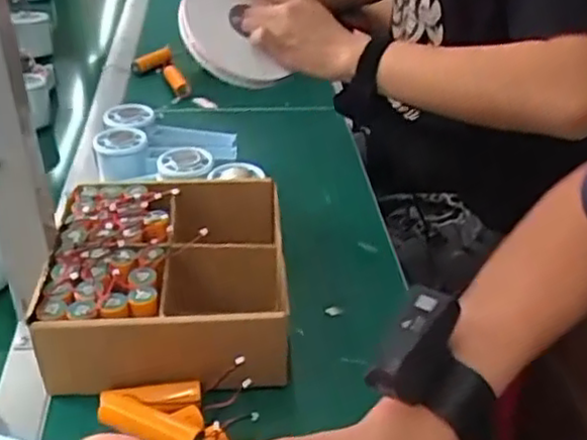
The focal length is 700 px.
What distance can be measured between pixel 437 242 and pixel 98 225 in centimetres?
43.4

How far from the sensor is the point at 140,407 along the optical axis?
0.464 meters

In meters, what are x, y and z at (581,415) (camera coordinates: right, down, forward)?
(0.409, 0.278, 1.013)

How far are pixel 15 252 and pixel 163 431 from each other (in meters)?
0.256

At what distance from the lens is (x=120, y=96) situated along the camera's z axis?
3.447 feet

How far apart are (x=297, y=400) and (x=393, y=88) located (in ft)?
1.055

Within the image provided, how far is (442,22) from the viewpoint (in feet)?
2.689

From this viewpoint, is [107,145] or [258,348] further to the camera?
[107,145]

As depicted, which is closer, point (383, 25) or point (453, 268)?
point (453, 268)

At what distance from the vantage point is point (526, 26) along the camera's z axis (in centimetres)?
75.0

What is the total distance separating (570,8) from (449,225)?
0.278 meters

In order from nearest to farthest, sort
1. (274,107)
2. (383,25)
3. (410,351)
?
1. (410,351)
2. (274,107)
3. (383,25)

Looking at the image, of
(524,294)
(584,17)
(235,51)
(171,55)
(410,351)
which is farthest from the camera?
(171,55)

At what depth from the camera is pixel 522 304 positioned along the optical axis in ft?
1.444

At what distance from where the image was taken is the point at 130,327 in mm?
489

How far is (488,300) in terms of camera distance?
0.445 meters

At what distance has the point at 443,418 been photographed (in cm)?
40.9

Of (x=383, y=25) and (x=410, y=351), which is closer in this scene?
(x=410, y=351)

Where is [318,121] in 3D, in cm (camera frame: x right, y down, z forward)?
(3.5, -13.5, 96.7)

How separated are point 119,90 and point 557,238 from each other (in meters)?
0.755

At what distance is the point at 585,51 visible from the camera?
0.646m

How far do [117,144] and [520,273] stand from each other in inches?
17.40

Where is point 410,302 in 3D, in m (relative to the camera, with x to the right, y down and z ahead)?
(0.069, 0.049, 0.418)
